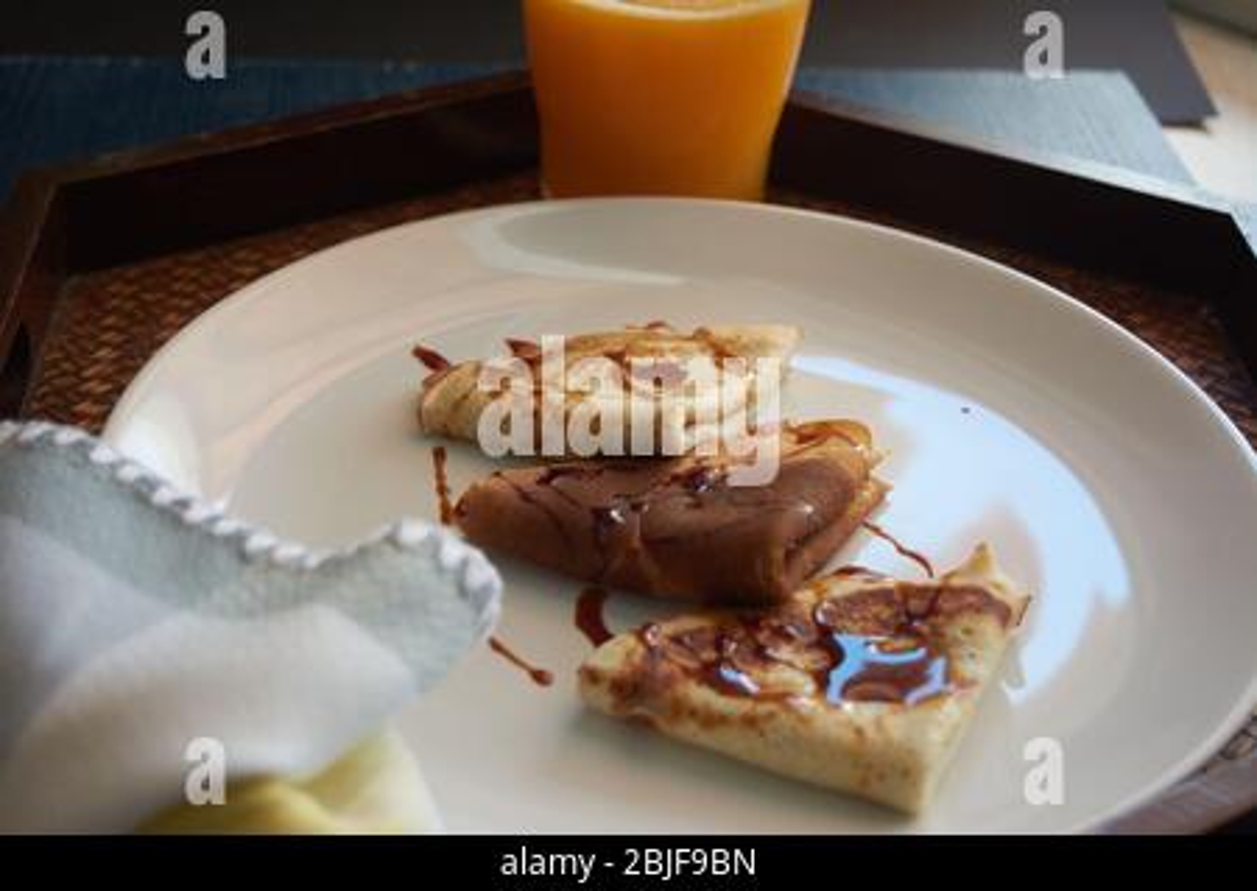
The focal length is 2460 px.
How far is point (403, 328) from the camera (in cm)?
71.1
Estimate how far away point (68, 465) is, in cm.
55.8
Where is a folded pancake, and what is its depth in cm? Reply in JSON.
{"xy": [825, 680], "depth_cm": 56.7}
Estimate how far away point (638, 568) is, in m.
0.603
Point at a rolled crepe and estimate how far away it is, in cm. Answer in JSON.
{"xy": [685, 518], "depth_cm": 60.8}
